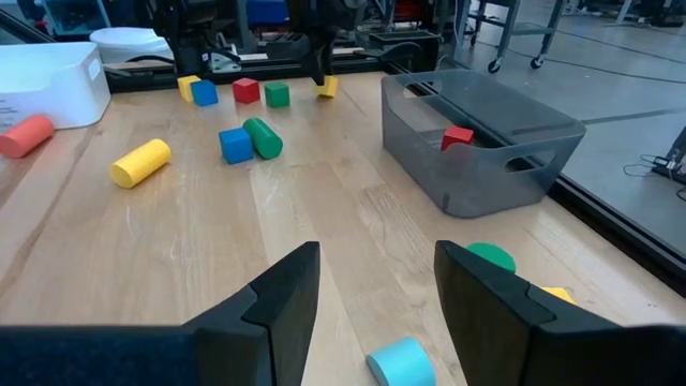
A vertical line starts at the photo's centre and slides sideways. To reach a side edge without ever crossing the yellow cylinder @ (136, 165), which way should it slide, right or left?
Right.
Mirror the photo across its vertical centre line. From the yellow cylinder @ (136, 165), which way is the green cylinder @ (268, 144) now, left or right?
Left.
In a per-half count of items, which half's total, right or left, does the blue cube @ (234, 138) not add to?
Right.
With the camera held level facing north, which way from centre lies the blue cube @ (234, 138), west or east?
West.
